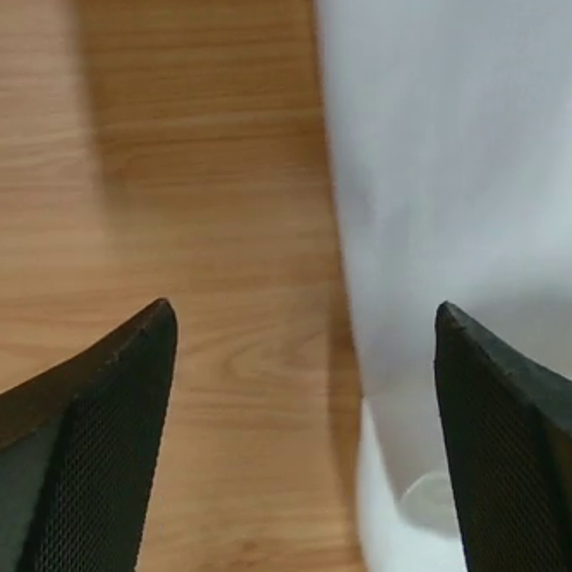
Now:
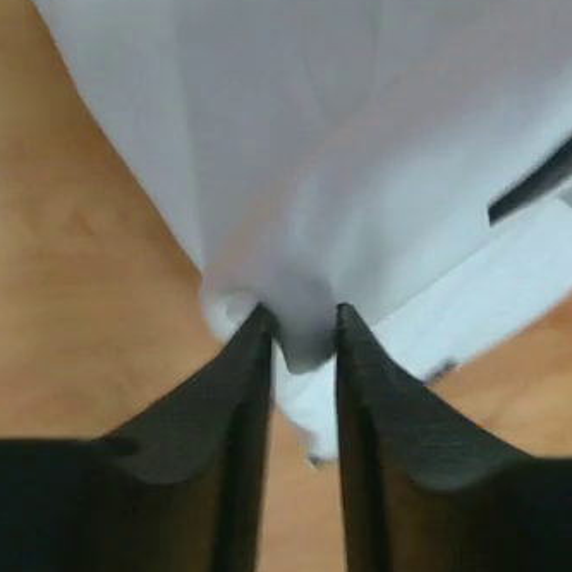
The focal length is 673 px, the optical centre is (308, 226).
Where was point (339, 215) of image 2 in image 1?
out of view
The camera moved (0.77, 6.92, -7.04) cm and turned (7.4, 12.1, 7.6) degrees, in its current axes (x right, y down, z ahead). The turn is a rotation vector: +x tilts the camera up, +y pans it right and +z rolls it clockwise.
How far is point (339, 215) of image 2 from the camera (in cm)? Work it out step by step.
In image 1: out of view, so can't triangulate
Depth ≈ 15.4 cm
